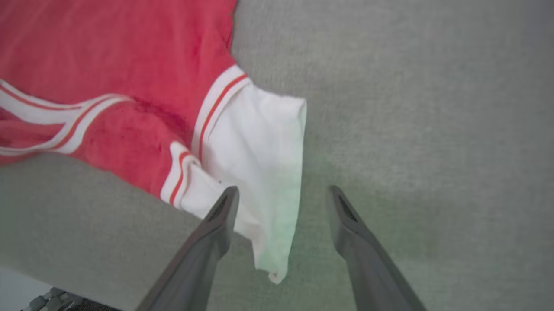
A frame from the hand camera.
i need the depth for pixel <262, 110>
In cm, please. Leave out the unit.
15.3

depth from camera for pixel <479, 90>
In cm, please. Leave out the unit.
15.0

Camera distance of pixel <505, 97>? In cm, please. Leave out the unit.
14.7

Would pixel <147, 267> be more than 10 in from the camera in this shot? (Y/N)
N

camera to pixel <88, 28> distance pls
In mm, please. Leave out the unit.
198

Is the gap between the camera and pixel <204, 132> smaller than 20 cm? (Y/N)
Y

